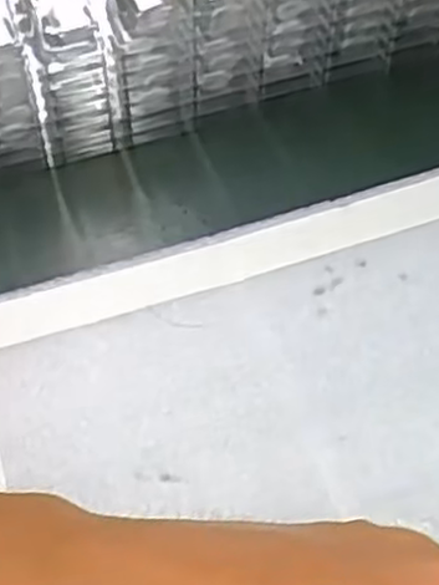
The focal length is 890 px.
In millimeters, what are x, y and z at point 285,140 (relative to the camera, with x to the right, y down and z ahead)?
(29, -68, 398)

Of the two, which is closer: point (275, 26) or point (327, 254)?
point (327, 254)

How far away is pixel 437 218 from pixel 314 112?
8.8 centimetres

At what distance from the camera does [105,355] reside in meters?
0.305

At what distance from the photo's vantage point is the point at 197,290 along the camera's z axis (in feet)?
1.065

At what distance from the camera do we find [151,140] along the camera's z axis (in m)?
0.389

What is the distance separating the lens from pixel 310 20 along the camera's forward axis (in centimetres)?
37.5

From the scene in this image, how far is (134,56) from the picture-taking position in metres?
0.361

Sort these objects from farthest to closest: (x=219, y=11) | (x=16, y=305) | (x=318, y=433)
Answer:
(x=219, y=11)
(x=16, y=305)
(x=318, y=433)

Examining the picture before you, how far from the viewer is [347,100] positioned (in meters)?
0.402

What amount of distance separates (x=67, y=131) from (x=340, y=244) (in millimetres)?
126

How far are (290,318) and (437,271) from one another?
5.8 centimetres

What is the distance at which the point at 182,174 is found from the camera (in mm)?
393

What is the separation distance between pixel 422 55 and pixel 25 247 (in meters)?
0.198

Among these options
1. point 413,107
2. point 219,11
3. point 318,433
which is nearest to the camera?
point 318,433

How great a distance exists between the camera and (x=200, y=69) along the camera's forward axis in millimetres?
373

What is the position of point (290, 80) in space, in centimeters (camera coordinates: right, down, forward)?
(3.1, -9.3, 39.1)

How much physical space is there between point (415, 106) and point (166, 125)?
0.378 feet

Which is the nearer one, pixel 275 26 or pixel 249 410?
pixel 249 410

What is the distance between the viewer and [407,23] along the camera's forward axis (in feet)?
1.283

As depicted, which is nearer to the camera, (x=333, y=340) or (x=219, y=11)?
(x=333, y=340)

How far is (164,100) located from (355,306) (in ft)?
0.420

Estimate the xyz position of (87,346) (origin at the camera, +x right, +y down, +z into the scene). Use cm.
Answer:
(-4.6, 1.9, 30.8)
